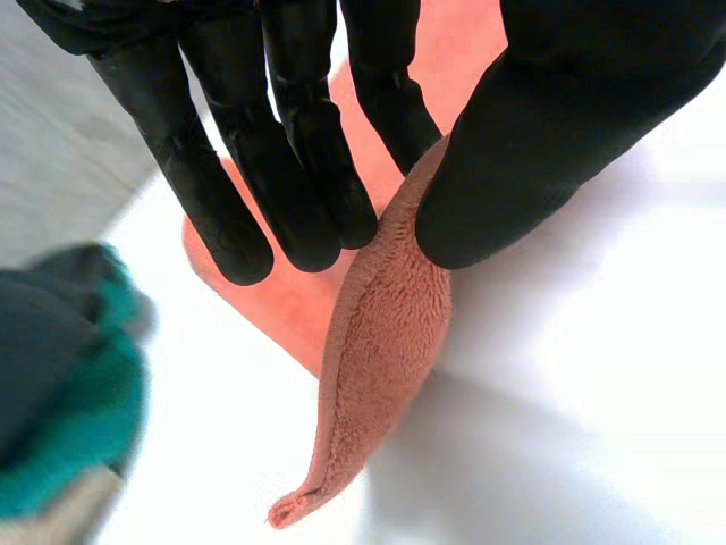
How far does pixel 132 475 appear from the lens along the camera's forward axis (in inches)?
11.96

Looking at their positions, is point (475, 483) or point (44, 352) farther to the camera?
point (44, 352)

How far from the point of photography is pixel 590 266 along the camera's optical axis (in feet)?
0.721

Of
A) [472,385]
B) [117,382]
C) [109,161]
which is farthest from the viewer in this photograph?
[109,161]

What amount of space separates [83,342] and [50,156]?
1.523 ft

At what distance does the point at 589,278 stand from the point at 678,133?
10.0 cm

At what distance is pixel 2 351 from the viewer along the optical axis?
0.869 feet

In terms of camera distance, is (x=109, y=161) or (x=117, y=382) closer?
(x=117, y=382)

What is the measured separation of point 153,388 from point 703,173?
39.0 centimetres

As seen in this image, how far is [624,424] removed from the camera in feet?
0.589

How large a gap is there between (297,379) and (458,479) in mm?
117

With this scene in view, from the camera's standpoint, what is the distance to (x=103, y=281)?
39.6 cm

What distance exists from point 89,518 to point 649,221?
365 mm

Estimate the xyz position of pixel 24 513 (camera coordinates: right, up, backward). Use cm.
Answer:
(-20.2, -14.1, -26.3)

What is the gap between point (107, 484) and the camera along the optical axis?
284mm

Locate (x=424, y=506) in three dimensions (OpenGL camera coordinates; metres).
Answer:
(0.027, -0.103, -0.199)

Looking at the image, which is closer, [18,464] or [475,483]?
[475,483]

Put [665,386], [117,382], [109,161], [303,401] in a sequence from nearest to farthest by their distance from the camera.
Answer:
[665,386] < [303,401] < [117,382] < [109,161]

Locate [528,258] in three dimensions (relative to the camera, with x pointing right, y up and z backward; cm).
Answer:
(8.8, 1.0, -23.8)

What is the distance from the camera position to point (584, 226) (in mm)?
233

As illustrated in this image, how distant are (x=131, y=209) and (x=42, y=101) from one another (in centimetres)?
17.9

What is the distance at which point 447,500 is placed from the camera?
0.197 m

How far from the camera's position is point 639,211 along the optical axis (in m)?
0.224
